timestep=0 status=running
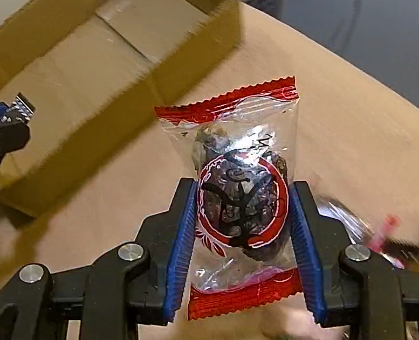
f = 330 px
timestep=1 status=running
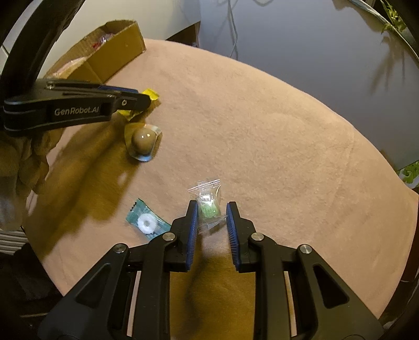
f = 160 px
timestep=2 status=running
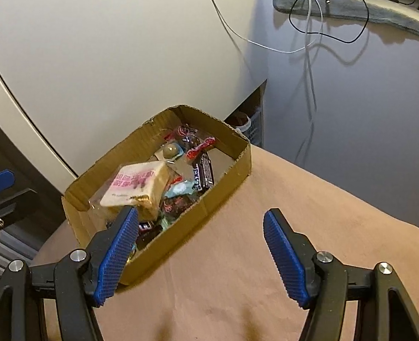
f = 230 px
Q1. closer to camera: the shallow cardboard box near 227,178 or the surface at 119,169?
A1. shallow cardboard box near 227,178

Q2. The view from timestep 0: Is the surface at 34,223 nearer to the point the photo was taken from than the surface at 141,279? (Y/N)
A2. N

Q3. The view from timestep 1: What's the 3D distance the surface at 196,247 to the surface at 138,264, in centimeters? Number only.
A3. 6.8

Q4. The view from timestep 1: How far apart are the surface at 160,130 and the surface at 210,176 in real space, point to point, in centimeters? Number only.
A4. 7.0

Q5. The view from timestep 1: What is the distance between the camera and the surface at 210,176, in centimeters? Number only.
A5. 14.0

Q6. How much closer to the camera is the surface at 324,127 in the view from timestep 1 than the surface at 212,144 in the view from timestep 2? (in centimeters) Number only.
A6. 23.1

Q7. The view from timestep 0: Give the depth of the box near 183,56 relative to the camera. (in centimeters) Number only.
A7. 23.8

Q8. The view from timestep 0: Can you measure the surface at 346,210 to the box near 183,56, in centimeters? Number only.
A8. 16.1

